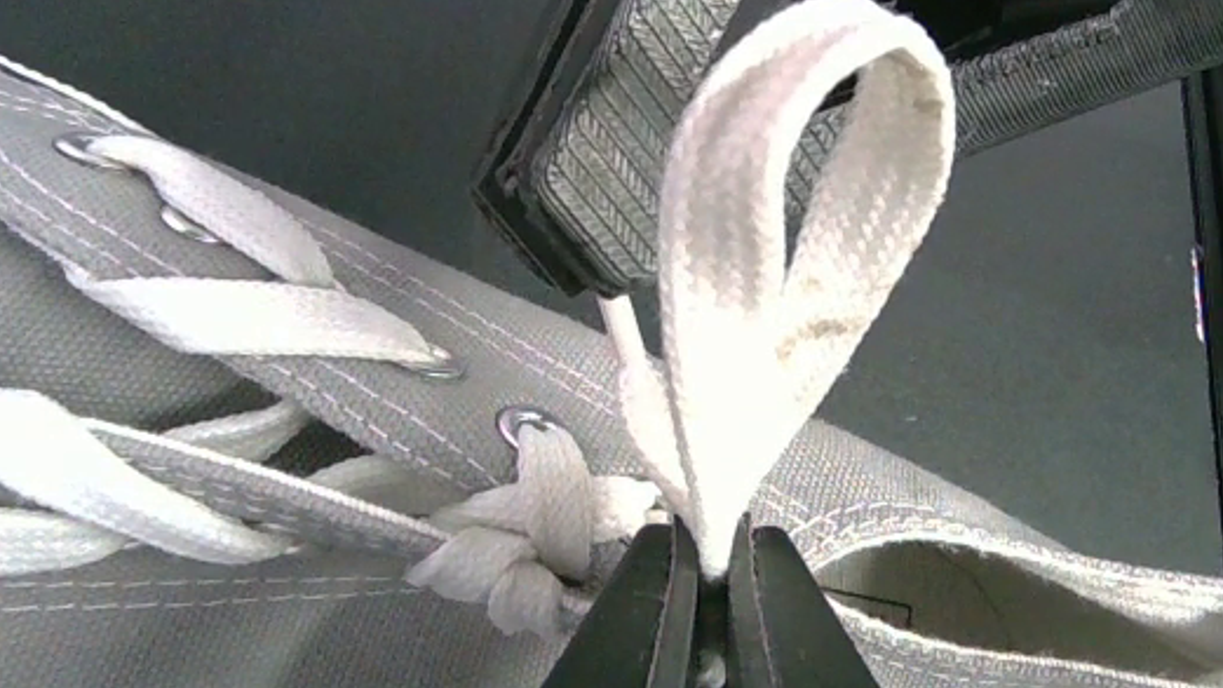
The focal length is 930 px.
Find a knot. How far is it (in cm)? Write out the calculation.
Location: (522, 538)
Edges: (474, 602), (584, 459)
Size in the image = sqrt((584 - 474)^2 + (602 - 459)^2) = 180 px
Actual size: about 1.9 cm
Distance = focal length * actual size / size in the image = 930 * 1.9 / 180 = 9.8 cm
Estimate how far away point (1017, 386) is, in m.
0.24
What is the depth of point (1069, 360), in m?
0.26
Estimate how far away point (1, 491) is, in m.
0.09
